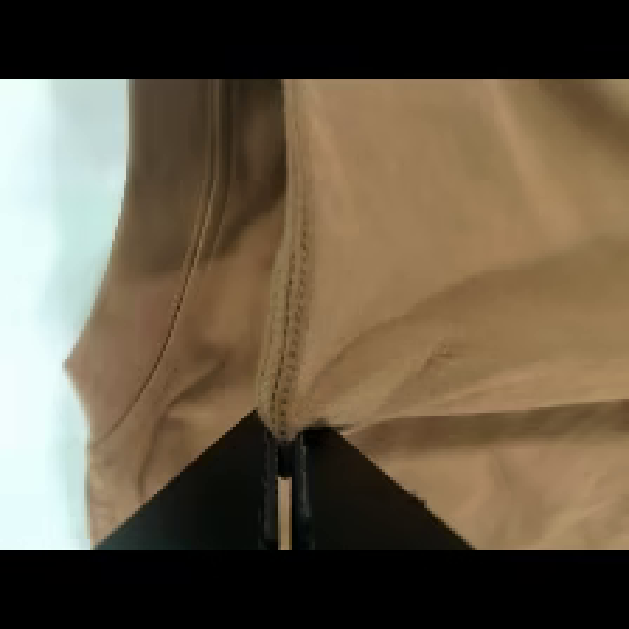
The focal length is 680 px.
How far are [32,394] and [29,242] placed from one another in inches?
1.80

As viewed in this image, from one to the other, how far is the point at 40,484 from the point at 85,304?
0.204ft

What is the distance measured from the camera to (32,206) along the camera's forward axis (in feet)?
0.60

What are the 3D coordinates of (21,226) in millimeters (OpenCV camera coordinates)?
(-75, -27, 185)

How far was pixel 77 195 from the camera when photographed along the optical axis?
0.613 feet

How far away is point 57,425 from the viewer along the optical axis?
205mm

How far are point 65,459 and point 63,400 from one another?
20 mm

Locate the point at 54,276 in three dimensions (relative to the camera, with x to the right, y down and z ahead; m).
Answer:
(-0.067, -0.014, 0.191)

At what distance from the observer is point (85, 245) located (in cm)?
19.1

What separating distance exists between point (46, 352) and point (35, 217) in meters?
0.04

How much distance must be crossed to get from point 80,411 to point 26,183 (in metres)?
0.07

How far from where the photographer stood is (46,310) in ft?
0.63

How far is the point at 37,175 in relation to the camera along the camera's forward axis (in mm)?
182

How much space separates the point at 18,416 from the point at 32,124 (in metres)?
0.09

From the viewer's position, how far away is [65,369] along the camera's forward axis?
195 millimetres

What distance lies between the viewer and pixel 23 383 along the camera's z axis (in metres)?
0.20

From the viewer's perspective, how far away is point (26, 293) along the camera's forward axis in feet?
0.62

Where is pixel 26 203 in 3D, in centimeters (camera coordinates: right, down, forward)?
(-7.2, -3.3, 18.3)
